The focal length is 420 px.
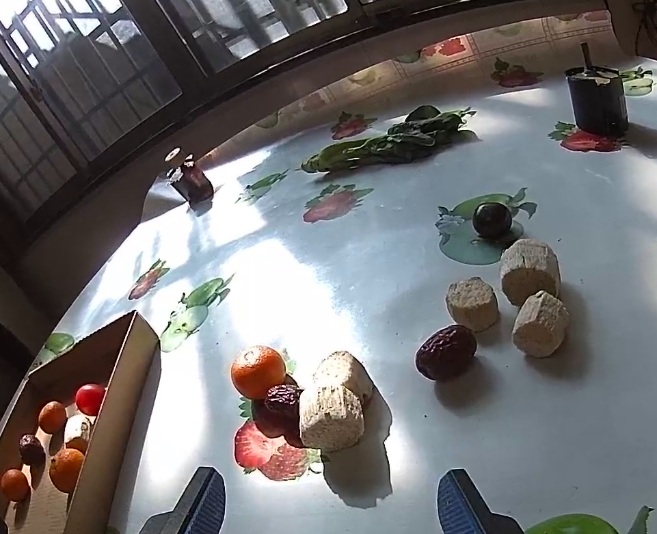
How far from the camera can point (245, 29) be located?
1292 millimetres

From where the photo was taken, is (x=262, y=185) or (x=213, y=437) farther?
(x=262, y=185)

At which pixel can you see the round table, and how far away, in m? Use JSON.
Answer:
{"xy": [574, 440], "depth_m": 0.142}

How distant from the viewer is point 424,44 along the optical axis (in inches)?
44.46

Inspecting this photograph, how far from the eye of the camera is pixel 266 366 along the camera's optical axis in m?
0.23

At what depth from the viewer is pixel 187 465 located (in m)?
0.23

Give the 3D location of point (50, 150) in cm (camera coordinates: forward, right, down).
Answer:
(165.5, -130.2, -64.1)

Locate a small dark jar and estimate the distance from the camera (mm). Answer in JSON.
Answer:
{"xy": [193, 177], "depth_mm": 702}

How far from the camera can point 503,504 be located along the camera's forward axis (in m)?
0.14

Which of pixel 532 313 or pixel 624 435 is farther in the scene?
pixel 532 313

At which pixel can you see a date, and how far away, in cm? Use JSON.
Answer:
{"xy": [282, 403], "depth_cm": 21.2}

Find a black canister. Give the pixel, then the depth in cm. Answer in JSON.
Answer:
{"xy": [596, 98], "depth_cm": 31.4}

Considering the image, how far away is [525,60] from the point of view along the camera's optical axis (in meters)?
0.54

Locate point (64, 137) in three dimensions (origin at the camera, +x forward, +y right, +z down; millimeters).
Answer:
(1501, -1109, -629)

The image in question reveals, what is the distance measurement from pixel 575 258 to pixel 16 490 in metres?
0.48

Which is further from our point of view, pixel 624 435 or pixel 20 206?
pixel 20 206

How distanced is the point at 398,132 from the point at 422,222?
0.17 m

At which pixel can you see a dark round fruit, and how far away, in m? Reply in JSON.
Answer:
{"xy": [491, 220], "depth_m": 0.265}

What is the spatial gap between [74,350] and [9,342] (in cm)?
169.7

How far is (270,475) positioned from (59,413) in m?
0.27

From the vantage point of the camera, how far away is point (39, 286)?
1805 mm

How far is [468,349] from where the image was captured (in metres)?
0.19
